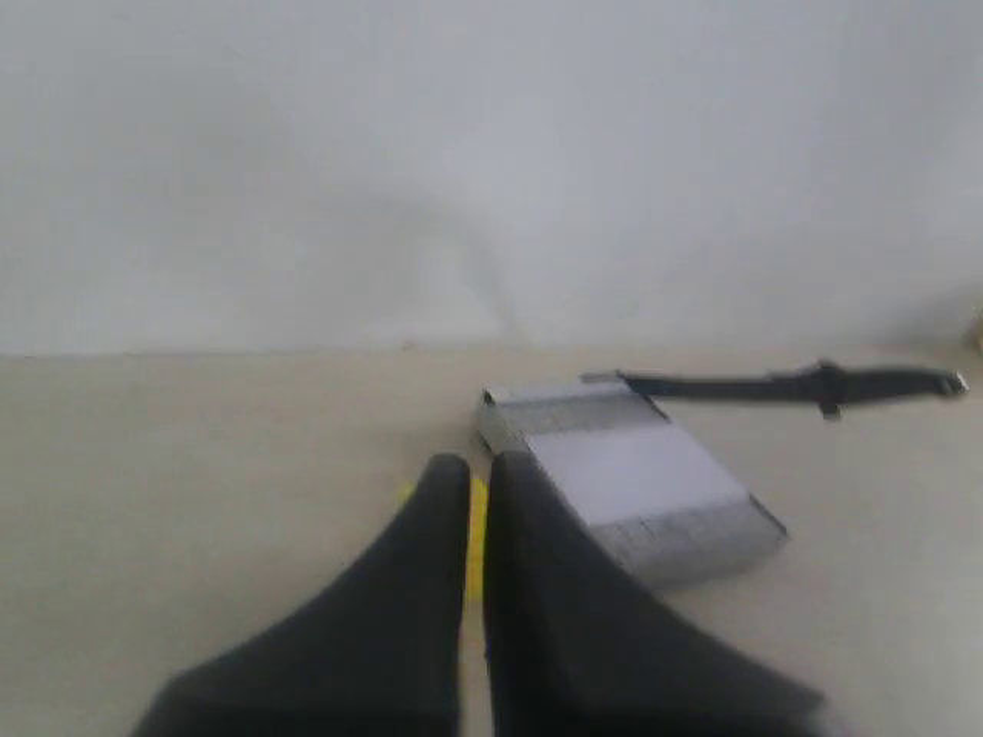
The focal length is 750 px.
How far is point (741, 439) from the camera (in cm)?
76.7
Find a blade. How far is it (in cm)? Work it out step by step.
Pixel: (768, 384)
Edge pixels: (632, 390), (966, 390)
Apparent size = 966 − 632 = 334 px
Physical size ≈ 27.7 cm
Depth = focal length × physical size / apparent size = 750 × 27.7 / 334 = 62.2 cm
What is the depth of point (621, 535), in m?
0.552
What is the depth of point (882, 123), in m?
0.885
